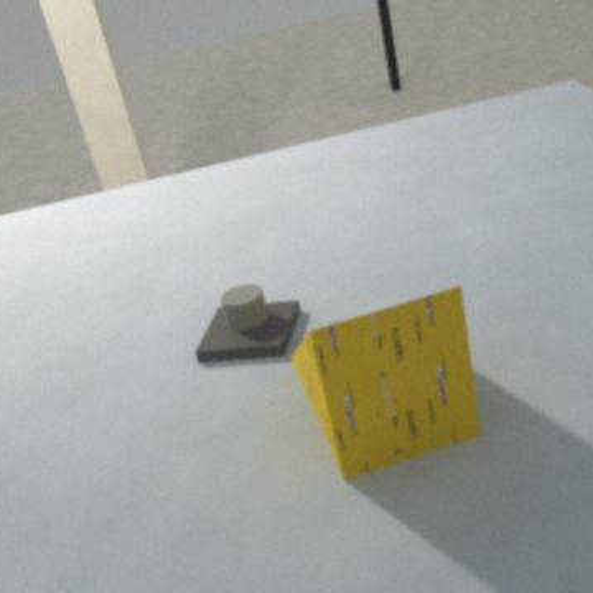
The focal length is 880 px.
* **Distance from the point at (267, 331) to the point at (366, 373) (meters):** 0.187
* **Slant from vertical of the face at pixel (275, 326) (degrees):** 89
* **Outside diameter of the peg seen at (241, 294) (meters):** 0.032
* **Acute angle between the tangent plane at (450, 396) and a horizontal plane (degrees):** 90
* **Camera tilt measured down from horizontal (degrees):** 28
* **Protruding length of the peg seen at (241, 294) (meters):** 0.022
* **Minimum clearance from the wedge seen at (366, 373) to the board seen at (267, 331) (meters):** 0.006
